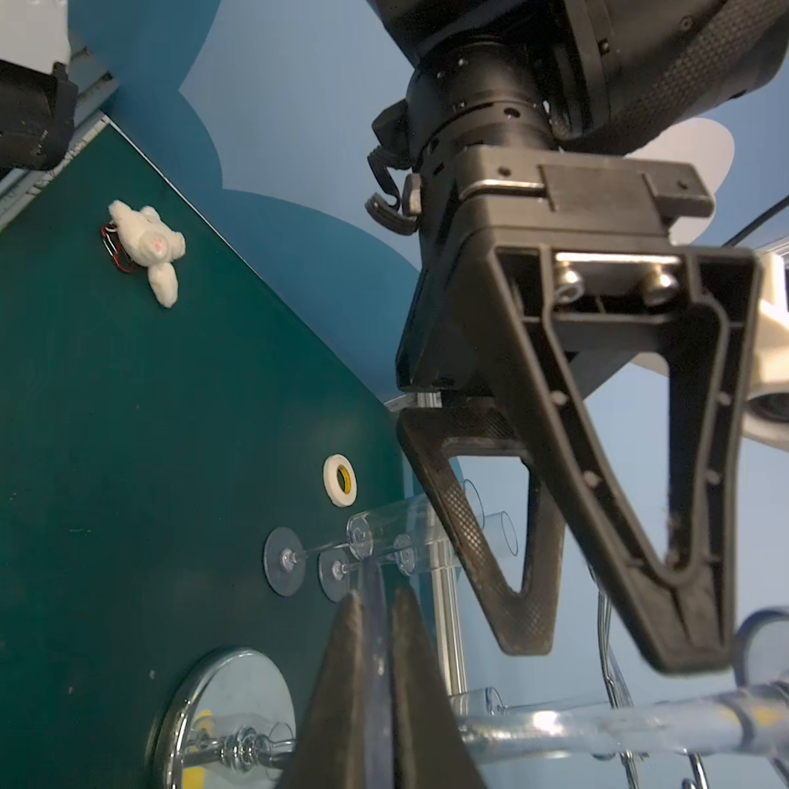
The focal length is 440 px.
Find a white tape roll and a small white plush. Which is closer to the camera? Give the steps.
White tape roll: pixel (338, 472), depth ~ 69.5 cm
Small white plush: pixel (154, 244), depth ~ 46.7 cm
Depths: 46.7 < 69.5
Answer: small white plush
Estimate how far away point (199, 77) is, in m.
0.567
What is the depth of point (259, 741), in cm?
37.7
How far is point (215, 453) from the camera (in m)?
0.494
